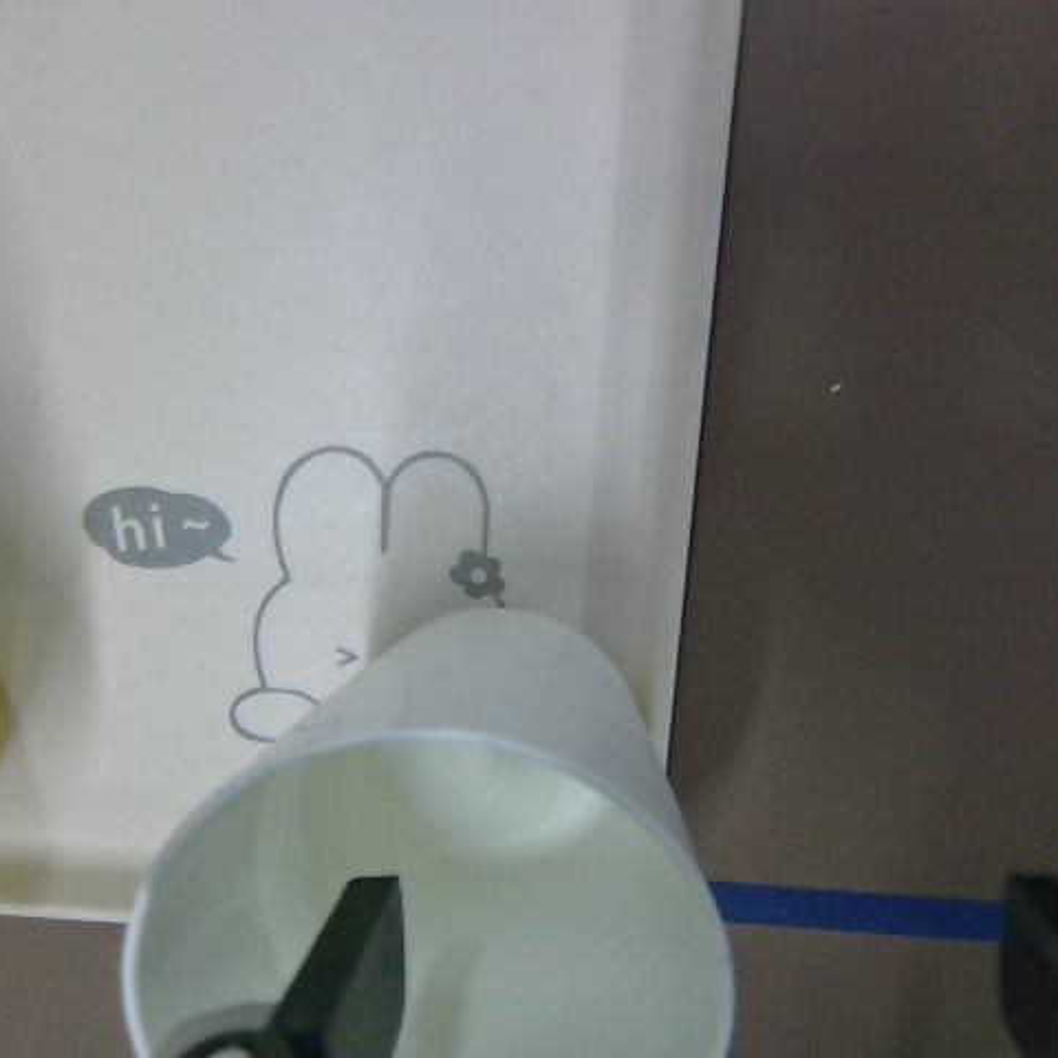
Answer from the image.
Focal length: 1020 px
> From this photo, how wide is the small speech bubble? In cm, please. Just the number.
1.5
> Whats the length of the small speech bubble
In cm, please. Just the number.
2.8
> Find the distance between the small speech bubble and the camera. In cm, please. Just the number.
20.1
